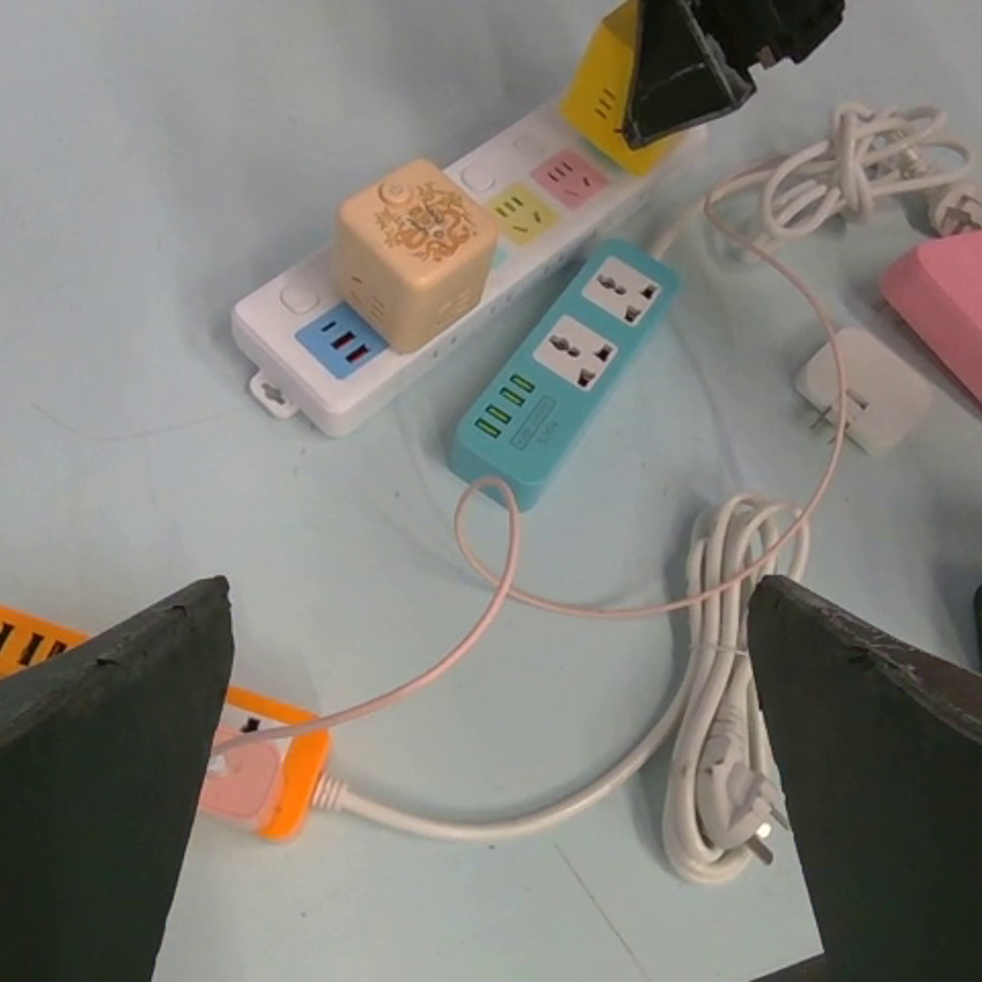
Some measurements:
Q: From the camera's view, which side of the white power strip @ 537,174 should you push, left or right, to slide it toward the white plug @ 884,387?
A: left
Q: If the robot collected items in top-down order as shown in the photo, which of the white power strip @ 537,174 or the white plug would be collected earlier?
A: the white power strip
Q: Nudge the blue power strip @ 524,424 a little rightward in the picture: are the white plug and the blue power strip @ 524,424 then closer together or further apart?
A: closer together
